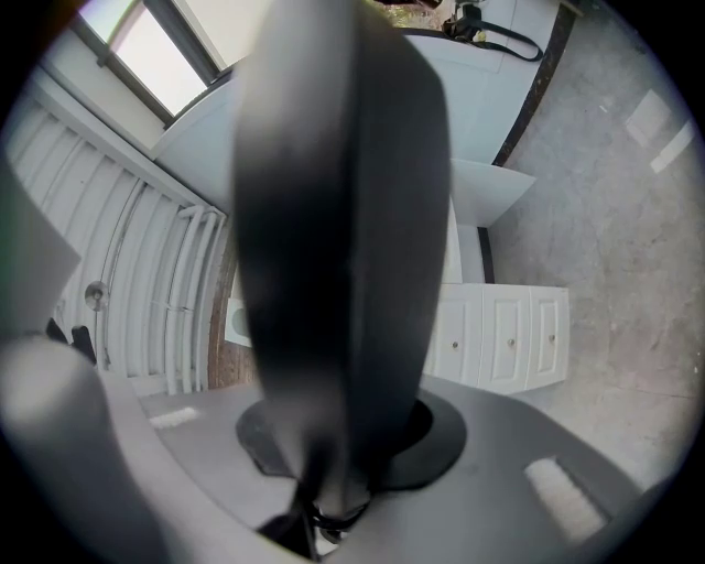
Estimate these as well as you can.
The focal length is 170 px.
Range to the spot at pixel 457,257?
50.1 cm
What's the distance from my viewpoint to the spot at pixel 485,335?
44.5 cm
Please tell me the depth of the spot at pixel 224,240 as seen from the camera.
151.3 cm
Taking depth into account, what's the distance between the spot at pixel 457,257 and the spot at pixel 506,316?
26.7 cm
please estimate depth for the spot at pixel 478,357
43.6 cm
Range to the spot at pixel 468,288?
48.0 cm
